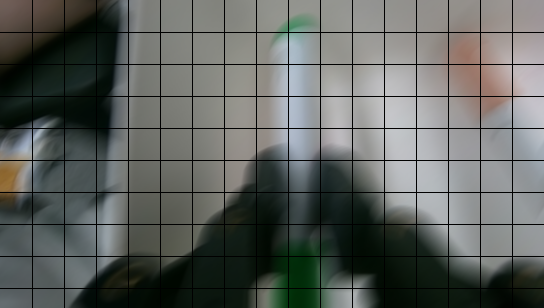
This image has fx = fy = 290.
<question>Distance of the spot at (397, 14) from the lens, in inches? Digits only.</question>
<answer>6.2</answer>
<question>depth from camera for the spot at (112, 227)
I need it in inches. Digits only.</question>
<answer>2.7</answer>
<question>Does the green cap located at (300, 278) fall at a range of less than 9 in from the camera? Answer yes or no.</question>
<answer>Yes</answer>
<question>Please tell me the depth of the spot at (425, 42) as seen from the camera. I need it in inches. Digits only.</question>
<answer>7.0</answer>
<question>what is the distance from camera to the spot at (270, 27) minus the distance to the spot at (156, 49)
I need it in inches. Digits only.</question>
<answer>2.5</answer>
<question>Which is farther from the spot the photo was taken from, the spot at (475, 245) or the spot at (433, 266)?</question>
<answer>spot at (475, 245)</answer>
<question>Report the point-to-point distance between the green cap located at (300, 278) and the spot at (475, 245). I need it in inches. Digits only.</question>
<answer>5.2</answer>
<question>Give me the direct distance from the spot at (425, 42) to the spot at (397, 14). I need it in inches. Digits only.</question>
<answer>1.3</answer>
